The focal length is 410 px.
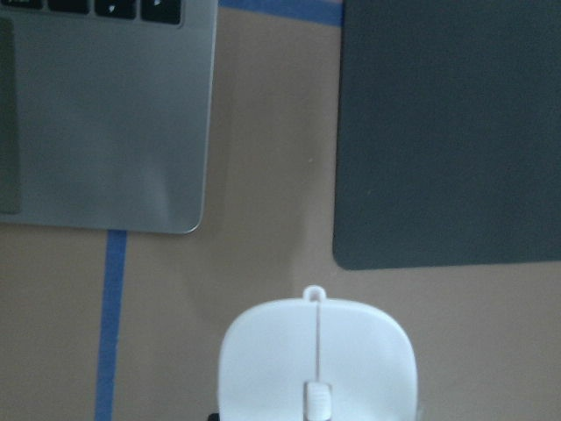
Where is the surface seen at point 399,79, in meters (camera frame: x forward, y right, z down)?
(0.216, 0.063, -0.070)

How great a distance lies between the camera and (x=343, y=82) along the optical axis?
21.2 centimetres

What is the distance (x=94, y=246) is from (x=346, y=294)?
0.14 metres

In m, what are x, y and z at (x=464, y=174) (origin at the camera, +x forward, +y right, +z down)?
(0.231, 0.104, -0.022)

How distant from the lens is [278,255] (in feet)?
0.75

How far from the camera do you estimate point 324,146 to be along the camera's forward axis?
0.22 meters

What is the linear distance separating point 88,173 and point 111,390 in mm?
124

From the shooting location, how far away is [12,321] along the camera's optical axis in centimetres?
21.8

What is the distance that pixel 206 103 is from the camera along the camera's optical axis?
0.21 meters

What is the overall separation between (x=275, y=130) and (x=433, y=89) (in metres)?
0.09

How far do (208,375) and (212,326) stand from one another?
0.03 metres

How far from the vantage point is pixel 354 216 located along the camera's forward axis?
22.7 cm

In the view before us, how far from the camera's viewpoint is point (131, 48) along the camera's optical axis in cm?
19.8

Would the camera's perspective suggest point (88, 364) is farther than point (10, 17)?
Yes

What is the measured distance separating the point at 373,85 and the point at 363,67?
11 mm

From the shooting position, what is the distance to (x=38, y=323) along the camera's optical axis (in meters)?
0.22

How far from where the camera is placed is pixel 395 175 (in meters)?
0.23

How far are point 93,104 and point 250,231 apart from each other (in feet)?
0.34

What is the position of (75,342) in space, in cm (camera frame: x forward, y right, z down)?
(22.3, -11.2, 7.1)

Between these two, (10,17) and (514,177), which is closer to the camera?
(10,17)

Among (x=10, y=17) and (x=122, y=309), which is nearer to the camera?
(x=10, y=17)
